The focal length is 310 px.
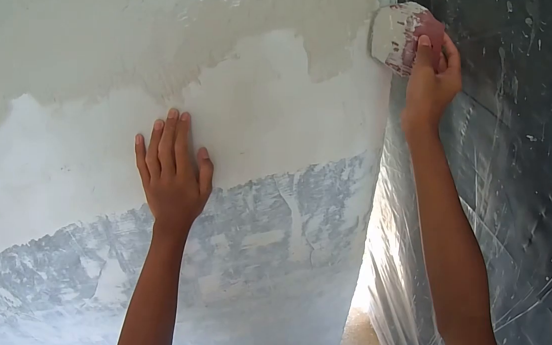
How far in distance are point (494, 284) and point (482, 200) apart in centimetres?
15.2

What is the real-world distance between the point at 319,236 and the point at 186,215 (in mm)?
264

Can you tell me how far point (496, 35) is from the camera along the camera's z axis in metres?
0.259

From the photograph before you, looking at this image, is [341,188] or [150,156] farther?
[341,188]

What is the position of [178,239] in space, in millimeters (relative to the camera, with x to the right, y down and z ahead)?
(-135, 91, 400)

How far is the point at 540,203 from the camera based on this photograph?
0.859ft

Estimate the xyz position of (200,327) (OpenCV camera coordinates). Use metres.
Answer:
(-0.178, 0.356, 0.629)

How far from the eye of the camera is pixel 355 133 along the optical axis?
46.3 cm

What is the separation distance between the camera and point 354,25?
0.371 meters

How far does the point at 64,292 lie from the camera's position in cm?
47.2

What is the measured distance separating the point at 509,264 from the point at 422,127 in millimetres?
258

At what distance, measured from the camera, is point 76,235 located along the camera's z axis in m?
0.420

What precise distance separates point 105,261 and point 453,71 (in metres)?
0.609

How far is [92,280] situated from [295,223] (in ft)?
1.306

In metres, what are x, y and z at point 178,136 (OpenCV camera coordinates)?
(-0.122, -0.045, 0.368)

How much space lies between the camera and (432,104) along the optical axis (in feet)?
1.071

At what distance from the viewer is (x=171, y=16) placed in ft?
1.025

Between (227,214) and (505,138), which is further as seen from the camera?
(227,214)

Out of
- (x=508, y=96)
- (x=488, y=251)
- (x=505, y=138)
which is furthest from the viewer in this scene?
(x=488, y=251)

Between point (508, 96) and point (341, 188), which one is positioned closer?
point (508, 96)

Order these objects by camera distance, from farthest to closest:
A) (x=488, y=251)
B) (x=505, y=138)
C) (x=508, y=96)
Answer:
(x=488, y=251)
(x=505, y=138)
(x=508, y=96)

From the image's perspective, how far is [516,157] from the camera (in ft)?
0.946

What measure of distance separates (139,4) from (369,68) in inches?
12.46
